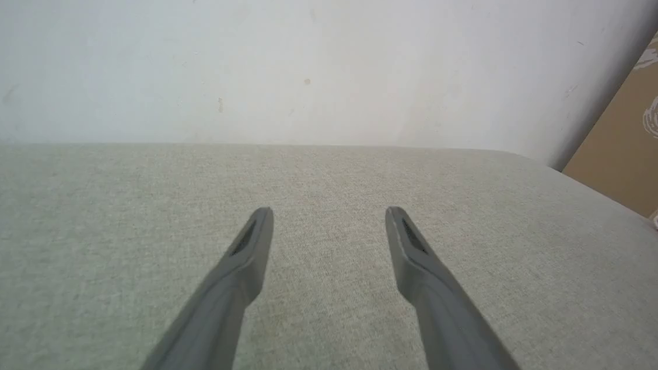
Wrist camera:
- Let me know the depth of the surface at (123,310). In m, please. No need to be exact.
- About 0.11 m
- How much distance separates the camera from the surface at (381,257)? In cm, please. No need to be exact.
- About 17 cm
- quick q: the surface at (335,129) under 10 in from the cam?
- No
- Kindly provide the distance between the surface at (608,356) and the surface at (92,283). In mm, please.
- About 256 mm
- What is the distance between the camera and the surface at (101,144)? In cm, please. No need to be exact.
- About 23 cm
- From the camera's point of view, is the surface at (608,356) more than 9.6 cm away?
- Yes
